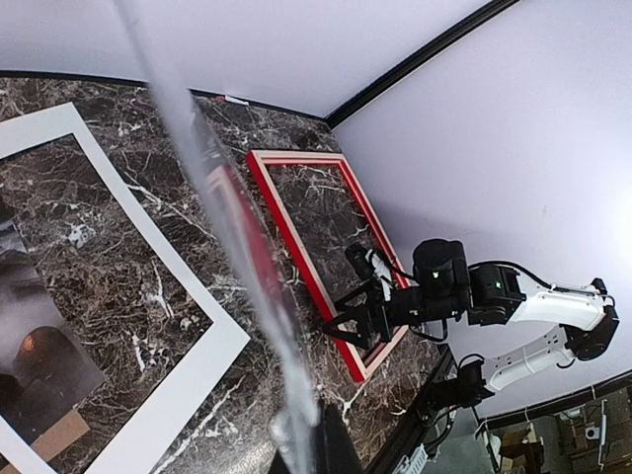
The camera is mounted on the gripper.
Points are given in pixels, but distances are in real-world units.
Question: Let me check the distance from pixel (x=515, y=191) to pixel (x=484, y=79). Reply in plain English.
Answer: Just about 295 millimeters.

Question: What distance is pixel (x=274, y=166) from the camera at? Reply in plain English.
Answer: About 633 millimeters from the camera.

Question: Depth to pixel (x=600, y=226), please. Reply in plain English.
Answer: Estimated at 596 millimeters.

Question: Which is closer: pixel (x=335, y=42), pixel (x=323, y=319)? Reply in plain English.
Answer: Looks like pixel (x=323, y=319).

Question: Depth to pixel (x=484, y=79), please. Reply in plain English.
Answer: Its depth is about 718 millimeters.

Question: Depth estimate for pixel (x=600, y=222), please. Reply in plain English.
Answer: Looks like 595 millimeters.

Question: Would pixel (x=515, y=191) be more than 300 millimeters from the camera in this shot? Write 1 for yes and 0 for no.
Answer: 1

